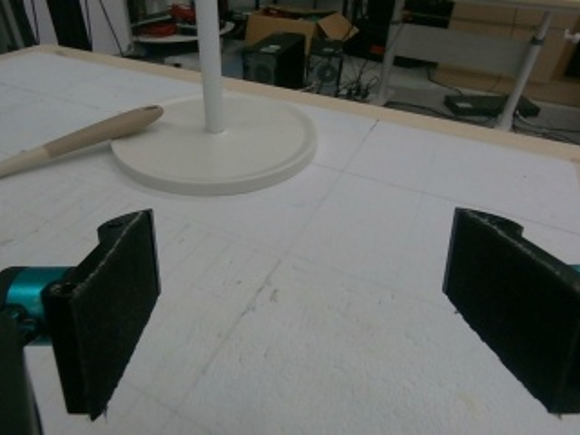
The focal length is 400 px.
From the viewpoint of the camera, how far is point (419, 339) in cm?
22.9

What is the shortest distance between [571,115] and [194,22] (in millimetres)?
2428

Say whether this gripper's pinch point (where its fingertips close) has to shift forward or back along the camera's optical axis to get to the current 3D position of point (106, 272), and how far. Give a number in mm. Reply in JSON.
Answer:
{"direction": "back", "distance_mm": 41}

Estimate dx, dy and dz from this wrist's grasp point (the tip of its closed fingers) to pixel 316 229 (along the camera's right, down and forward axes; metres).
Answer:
(0.019, 0.003, 0.190)

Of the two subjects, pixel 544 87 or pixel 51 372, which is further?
pixel 544 87

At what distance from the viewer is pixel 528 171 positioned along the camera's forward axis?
39.0 centimetres

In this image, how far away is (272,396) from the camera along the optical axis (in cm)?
19.6

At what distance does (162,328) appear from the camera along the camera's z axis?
0.728ft

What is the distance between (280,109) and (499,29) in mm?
2206

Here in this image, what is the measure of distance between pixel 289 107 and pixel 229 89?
12.8 centimetres

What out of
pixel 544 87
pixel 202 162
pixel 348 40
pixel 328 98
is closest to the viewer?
pixel 202 162

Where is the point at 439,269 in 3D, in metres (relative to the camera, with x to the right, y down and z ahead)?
(0.101, 0.035, 0.275)

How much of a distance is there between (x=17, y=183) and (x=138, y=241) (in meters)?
0.32

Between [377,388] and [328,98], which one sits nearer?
[377,388]

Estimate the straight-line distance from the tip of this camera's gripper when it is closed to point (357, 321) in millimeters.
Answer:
140

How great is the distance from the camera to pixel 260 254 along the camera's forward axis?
27.6 centimetres

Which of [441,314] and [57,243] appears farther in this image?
[57,243]

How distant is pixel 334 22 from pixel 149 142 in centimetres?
257.8

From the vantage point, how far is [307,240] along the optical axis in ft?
0.96

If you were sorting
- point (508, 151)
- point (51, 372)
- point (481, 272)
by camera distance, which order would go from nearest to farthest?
point (481, 272) → point (51, 372) → point (508, 151)

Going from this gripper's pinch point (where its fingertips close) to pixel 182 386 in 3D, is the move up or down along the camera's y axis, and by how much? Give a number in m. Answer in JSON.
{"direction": "down", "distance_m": 0.080}

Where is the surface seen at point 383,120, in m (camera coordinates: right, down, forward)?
(0.108, -0.113, 0.468)

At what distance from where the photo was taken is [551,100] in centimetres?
228.8

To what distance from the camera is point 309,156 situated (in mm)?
372

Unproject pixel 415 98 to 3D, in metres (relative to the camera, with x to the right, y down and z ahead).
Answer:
(0.722, -0.685, 2.323)

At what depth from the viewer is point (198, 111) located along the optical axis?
1.444ft

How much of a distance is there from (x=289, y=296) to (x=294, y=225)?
71 millimetres
